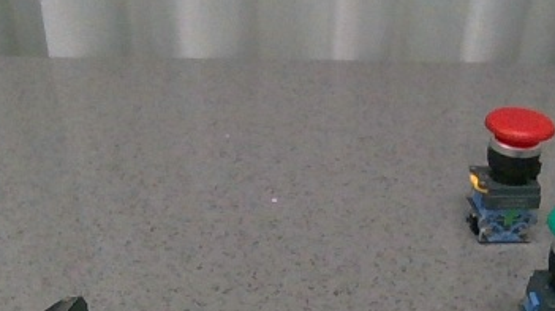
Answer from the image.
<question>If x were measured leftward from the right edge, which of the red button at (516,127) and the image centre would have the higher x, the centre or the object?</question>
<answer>the centre</answer>
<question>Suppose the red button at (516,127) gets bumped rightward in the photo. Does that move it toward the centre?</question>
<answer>no</answer>
